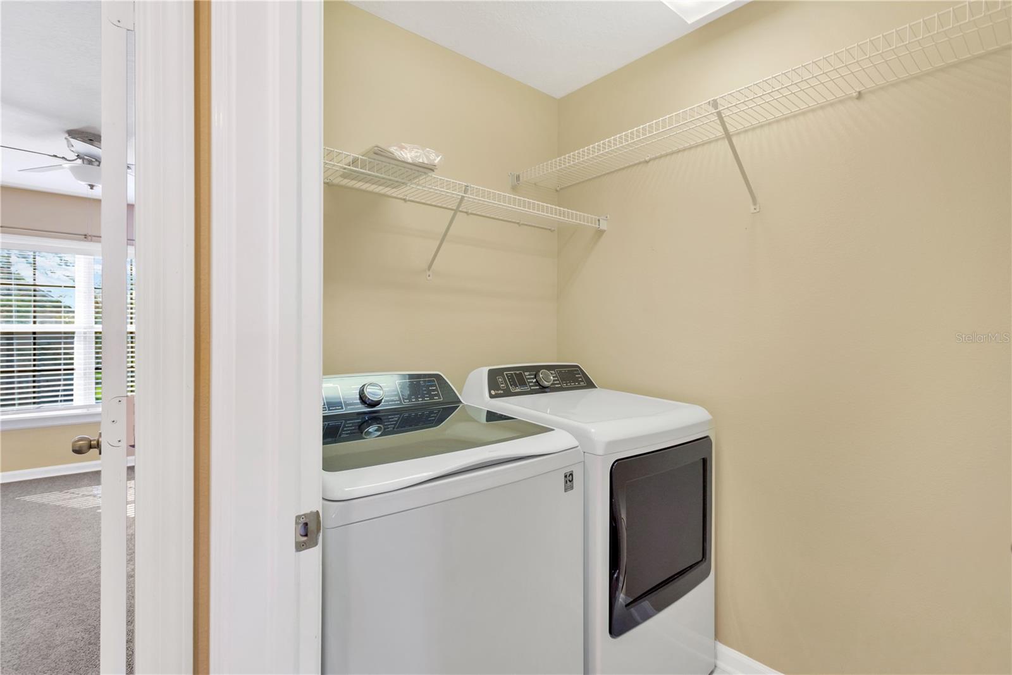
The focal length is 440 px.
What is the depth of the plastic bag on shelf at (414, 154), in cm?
147.9
